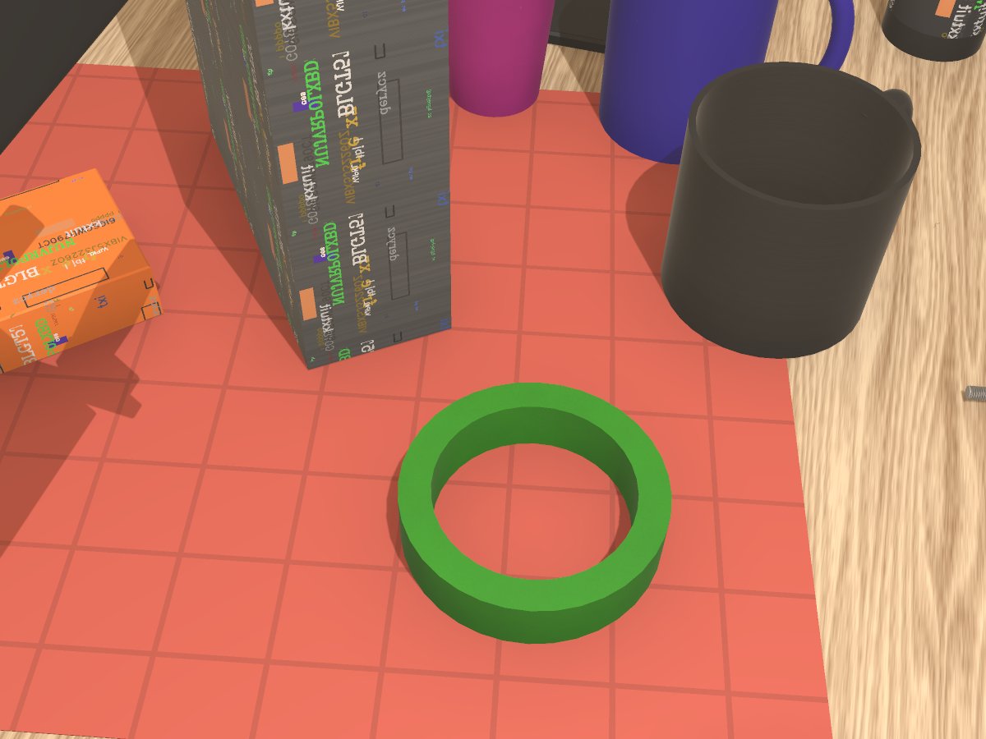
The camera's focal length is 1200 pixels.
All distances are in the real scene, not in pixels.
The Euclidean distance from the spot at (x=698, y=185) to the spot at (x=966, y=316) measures 0.149 meters.
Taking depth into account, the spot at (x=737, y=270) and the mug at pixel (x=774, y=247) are 0.021 meters apart.
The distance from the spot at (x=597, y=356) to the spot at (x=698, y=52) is 0.149 meters.
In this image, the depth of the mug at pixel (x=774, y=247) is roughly 0.464 meters.
